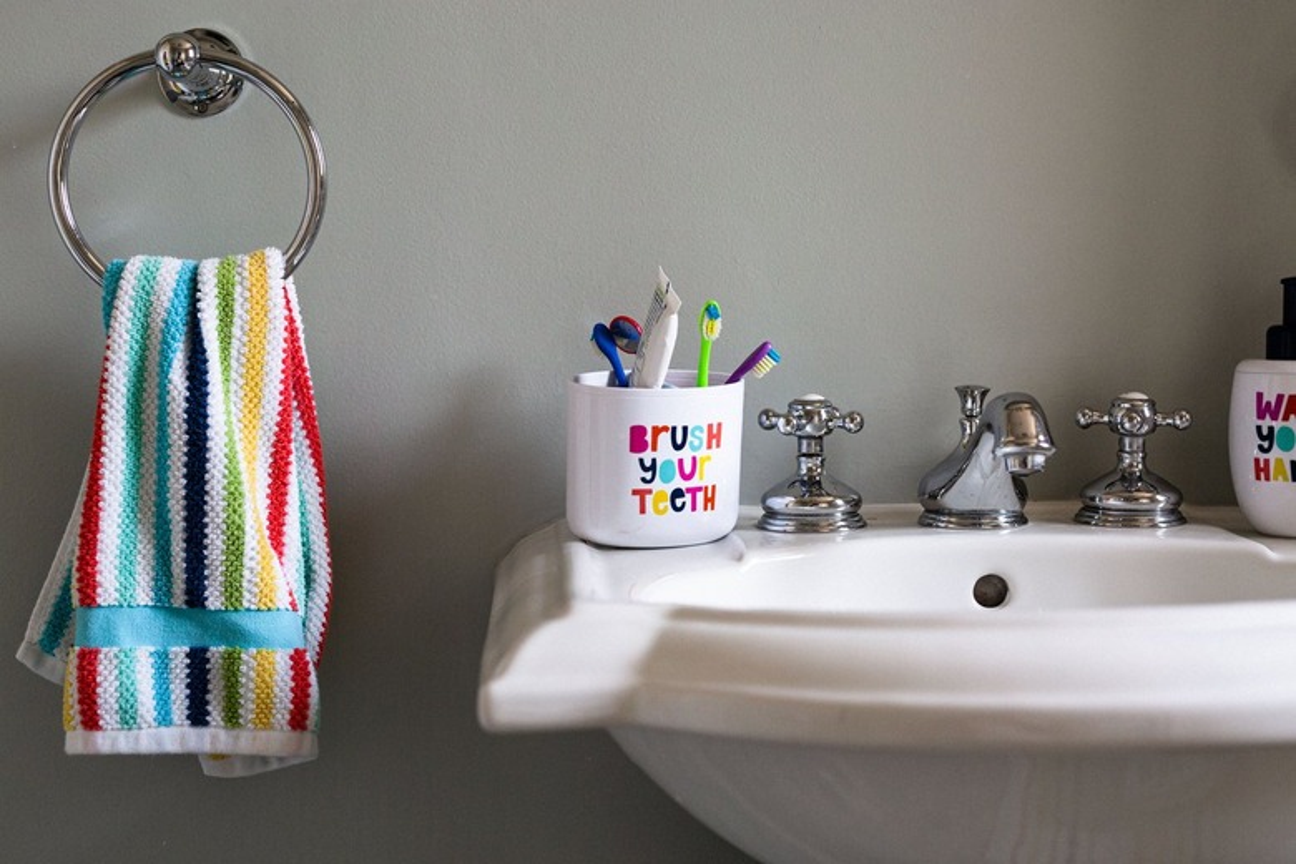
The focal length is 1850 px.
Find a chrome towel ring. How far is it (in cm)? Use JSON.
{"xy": [193, 92], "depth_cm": 119.2}
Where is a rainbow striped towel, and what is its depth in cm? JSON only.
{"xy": [193, 529], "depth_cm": 109.2}
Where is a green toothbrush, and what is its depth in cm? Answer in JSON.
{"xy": [708, 338], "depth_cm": 114.2}
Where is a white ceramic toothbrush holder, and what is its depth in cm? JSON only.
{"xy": [653, 461], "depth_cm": 110.1}
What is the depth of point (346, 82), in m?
1.21
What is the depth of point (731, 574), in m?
1.10
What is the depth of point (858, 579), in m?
1.15
